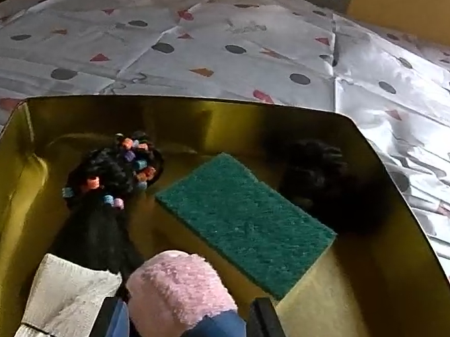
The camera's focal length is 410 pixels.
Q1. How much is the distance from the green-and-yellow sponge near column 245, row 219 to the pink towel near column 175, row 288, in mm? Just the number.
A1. 72

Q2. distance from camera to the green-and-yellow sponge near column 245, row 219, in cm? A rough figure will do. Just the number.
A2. 25

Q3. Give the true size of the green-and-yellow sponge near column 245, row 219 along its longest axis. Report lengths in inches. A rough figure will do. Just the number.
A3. 4

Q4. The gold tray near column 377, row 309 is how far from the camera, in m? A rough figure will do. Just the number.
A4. 0.25

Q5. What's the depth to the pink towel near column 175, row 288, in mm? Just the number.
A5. 200

